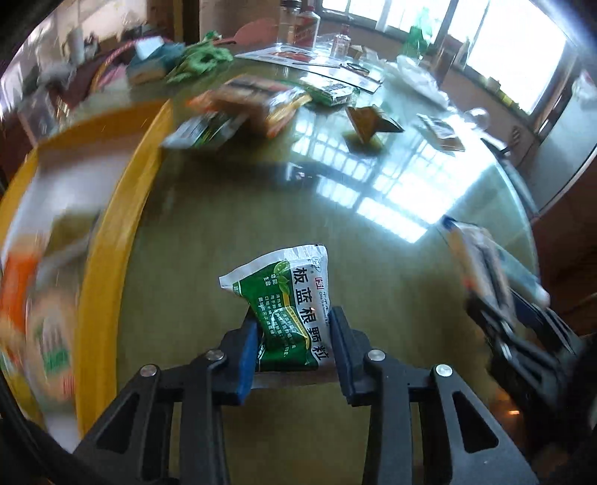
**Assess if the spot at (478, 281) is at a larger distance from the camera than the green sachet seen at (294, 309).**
yes

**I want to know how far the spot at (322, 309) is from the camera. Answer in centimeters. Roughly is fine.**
10 cm

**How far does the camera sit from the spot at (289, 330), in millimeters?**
95 mm

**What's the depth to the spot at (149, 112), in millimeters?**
165 mm

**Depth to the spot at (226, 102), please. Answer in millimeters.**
182 mm

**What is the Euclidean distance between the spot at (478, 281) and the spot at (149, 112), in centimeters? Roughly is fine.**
34 cm

